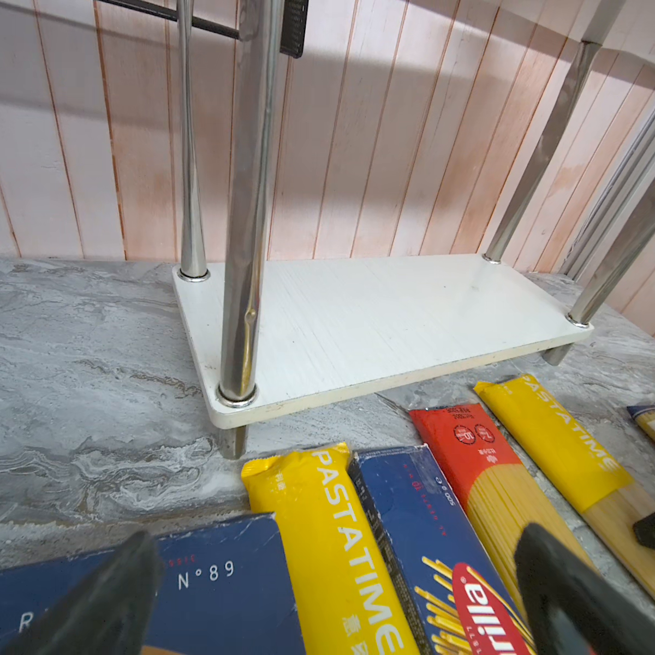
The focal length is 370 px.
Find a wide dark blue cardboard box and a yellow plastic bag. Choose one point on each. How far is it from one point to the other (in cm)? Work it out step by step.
Wide dark blue cardboard box: at (461, 612), depth ≈ 21.7 cm
Yellow plastic bag: at (352, 617), depth ≈ 20.9 cm
Offset across the image ≈ 6.5 cm
Depth offset = 21.7 - 20.9 = 0.8 cm
Distance = √(offset across the image² + depth offset²) = √(6.5² + 0.8²) = 6.5 cm
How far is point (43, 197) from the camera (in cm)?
44.5
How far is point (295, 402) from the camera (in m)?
0.283
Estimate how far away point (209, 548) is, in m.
0.188
